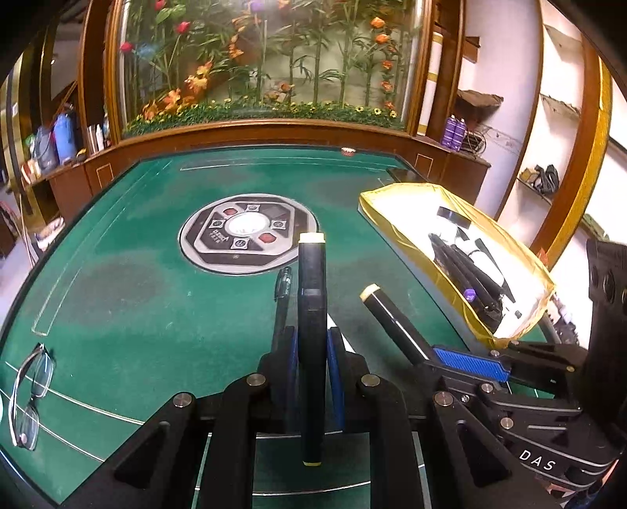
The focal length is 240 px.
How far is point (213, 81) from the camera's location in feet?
3.005

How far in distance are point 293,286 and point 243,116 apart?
4.102ft

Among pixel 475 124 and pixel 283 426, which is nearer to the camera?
pixel 283 426

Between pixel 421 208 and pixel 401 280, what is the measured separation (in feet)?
0.500

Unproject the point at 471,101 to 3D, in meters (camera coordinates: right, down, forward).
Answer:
(0.982, -1.027, 0.934)

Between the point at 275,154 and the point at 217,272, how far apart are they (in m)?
0.444

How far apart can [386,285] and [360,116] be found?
130.1cm

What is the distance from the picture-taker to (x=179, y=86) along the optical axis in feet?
2.852

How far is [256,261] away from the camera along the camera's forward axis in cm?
27.1

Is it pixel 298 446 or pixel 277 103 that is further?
pixel 277 103

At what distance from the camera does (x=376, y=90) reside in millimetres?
1096

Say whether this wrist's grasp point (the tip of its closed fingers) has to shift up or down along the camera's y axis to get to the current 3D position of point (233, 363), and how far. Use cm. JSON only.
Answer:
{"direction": "down", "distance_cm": 4.2}

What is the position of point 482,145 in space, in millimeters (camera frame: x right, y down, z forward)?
(1182, -854, 1170)

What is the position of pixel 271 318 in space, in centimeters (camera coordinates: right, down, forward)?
(-3.5, 4.5, 21.7)

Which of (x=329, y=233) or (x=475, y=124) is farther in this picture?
(x=475, y=124)

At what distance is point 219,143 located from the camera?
1.108m

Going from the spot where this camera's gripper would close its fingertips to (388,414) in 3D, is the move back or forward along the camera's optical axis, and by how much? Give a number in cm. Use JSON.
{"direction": "back", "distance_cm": 7.0}

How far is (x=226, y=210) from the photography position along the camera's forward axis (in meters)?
0.349

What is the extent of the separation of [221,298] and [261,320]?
1.94 inches

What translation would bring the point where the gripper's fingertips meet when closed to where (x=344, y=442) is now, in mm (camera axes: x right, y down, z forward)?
(25, 90, 10)

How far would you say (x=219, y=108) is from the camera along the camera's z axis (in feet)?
3.416

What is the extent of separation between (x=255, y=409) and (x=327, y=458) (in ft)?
0.366

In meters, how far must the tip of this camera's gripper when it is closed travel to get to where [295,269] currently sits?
0.142

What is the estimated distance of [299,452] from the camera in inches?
5.25

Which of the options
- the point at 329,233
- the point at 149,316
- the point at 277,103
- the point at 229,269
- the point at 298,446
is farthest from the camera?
the point at 277,103

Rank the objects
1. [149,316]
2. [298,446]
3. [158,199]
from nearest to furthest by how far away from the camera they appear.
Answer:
[298,446] < [149,316] < [158,199]

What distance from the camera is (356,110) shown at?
115.4 cm
